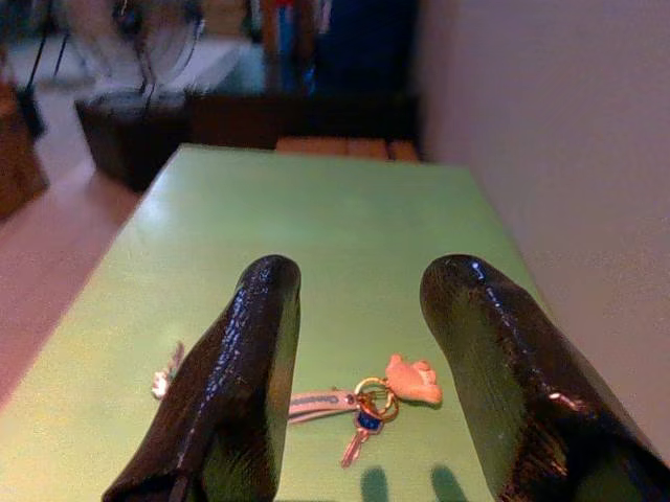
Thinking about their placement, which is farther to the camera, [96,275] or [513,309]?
[96,275]

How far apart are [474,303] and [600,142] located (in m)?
0.339

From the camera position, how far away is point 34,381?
0.959 feet

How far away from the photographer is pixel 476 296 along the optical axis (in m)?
0.080

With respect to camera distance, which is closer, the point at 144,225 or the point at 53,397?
the point at 53,397

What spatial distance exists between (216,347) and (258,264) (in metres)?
0.030

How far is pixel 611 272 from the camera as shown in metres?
0.318

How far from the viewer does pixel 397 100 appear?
888mm

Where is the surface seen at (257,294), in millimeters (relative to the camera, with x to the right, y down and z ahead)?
(-14, 9, 78)

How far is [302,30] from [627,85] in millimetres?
958

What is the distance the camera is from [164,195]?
1.642 ft

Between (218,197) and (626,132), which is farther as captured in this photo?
(218,197)

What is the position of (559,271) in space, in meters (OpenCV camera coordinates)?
(0.212, 0.021, 0.389)

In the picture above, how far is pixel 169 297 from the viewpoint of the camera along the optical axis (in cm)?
36.7

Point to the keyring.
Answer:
(369, 402)

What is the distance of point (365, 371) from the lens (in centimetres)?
32.0

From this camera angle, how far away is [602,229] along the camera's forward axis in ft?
1.089

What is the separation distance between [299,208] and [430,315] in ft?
1.362
